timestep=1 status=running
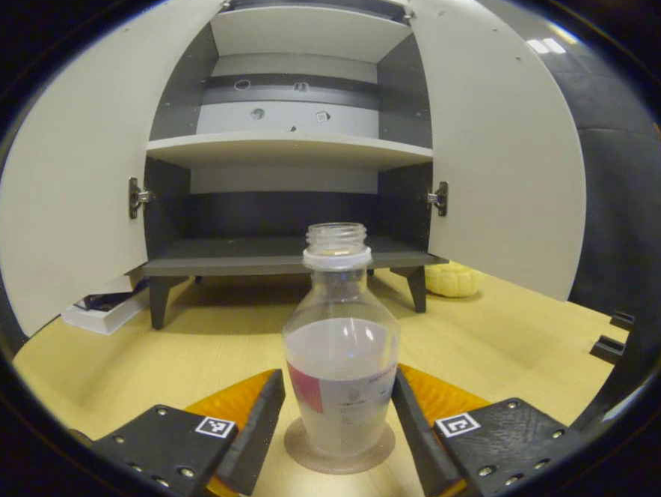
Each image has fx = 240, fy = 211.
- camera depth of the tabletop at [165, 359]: 0.25 m.
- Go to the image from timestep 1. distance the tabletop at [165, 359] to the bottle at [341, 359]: 0.32 m.
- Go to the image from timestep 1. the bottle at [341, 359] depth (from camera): 0.10 m.
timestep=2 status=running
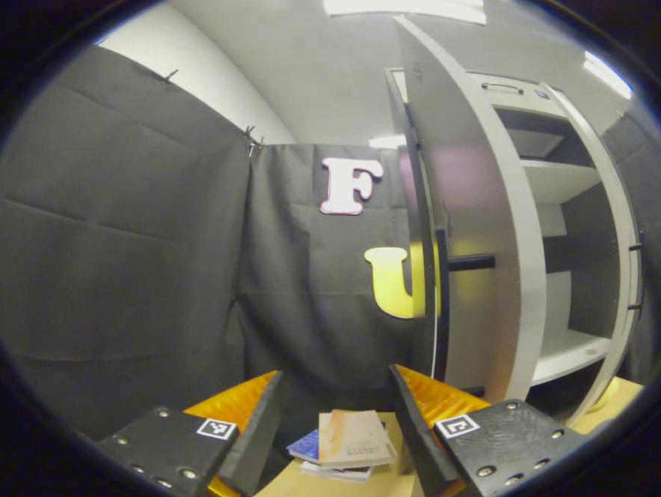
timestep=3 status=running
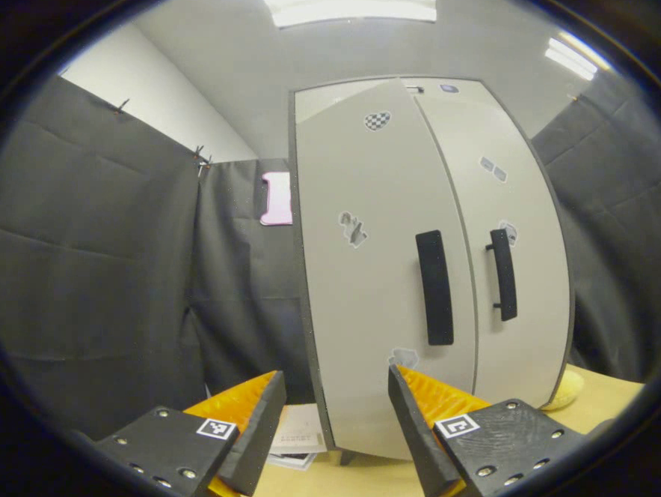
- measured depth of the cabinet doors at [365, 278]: 0.34 m.
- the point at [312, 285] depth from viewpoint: 0.39 m.
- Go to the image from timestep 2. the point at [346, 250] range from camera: 0.96 m.
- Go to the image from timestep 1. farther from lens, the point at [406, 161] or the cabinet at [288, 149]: The point at [406, 161].
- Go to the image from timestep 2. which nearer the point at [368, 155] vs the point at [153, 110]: The point at [153, 110].
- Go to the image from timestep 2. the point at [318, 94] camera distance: 1.94 m.
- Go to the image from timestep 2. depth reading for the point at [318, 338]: 0.83 m.
